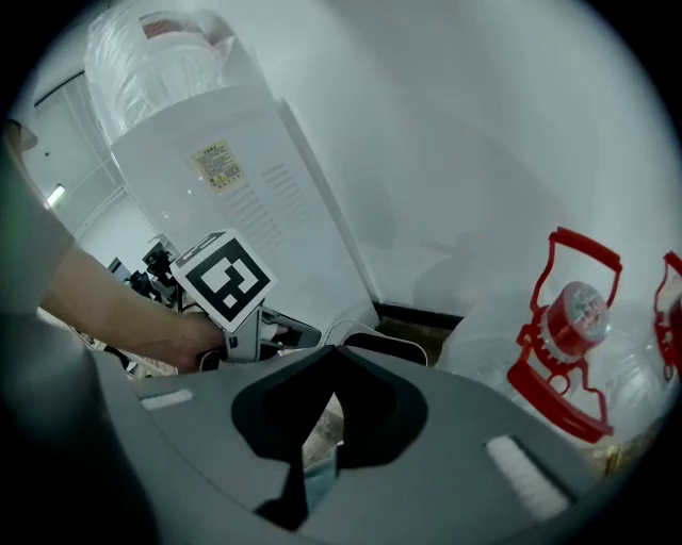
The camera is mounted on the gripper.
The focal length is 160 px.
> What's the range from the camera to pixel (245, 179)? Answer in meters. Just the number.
0.205
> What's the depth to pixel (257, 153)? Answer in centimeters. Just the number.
20.8
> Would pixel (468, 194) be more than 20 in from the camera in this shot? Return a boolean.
False
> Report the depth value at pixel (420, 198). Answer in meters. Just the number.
0.261
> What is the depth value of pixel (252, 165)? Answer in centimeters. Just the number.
20.7
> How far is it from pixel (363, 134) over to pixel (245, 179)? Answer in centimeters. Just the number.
20.4
